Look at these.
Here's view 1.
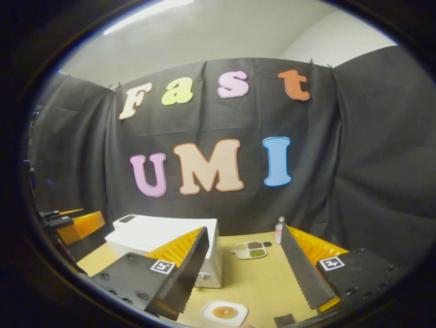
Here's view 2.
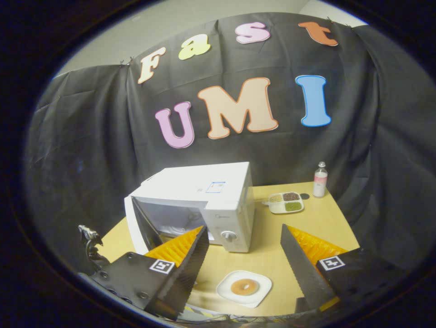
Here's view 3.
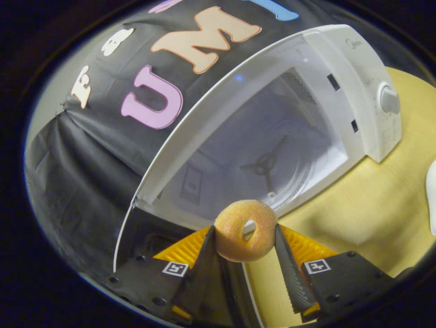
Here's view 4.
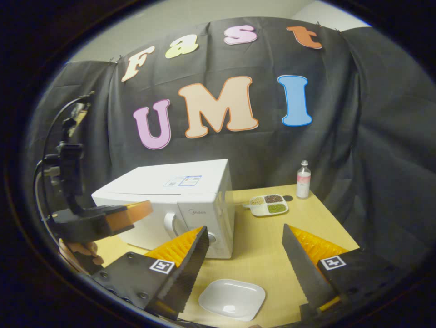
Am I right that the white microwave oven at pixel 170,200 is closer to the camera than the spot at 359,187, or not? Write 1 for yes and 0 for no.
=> 1
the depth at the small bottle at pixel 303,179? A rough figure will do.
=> The camera is separated from the small bottle at pixel 303,179 by 54 cm.
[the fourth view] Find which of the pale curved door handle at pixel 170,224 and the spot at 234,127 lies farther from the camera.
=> As for the pale curved door handle at pixel 170,224 and the spot at 234,127, the farther away is the spot at 234,127.
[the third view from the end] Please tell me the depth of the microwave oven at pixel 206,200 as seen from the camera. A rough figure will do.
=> The microwave oven at pixel 206,200 is at a depth of 37 cm.
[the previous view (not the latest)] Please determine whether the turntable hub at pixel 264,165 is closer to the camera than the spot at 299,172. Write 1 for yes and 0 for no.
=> 0
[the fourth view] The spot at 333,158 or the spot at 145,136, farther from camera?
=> Ranking the spot at 333,158 and the spot at 145,136 by depth, the farther comes out as the spot at 145,136.
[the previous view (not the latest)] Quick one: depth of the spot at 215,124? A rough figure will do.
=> From where the picture was taken, the spot at 215,124 is about 14 cm away.
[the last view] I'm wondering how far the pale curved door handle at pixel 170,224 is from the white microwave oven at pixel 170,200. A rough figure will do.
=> The real-world distance between the white microwave oven at pixel 170,200 and the pale curved door handle at pixel 170,224 is approximately 6 cm.
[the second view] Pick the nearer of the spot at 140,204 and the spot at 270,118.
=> Out of the spot at 140,204 and the spot at 270,118, closest to the camera is the spot at 140,204.
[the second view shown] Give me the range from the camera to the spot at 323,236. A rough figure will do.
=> The spot at 323,236 appears at a camera distance of 35 cm.
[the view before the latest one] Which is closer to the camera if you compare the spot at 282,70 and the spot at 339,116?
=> Weighing the spot at 282,70 against the spot at 339,116 for camera distance, the nearer is the spot at 282,70.
